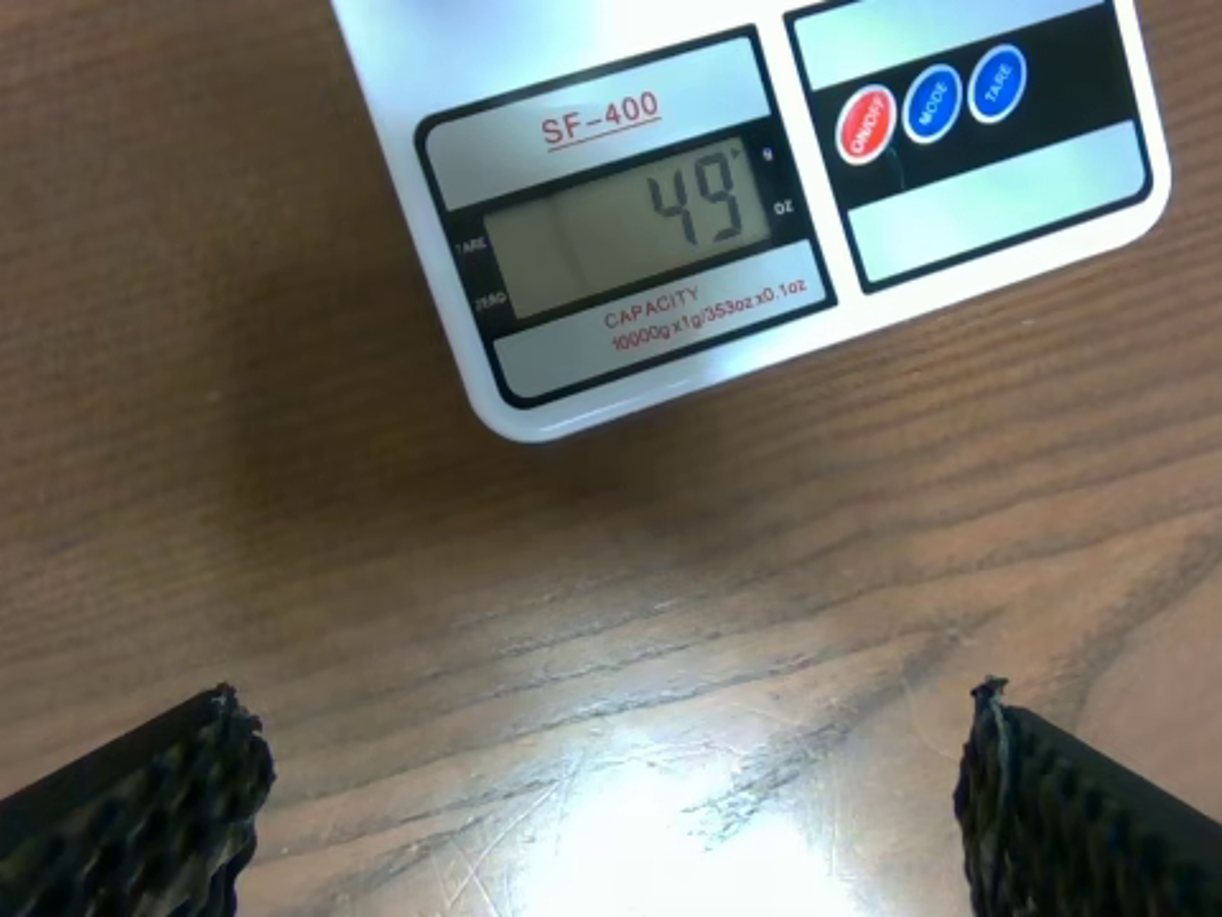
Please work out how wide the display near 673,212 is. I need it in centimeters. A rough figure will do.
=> 2cm
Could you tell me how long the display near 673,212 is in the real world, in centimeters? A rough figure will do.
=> 5cm
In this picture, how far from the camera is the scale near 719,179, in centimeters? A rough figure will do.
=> 15cm
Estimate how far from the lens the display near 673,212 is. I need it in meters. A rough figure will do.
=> 0.15m
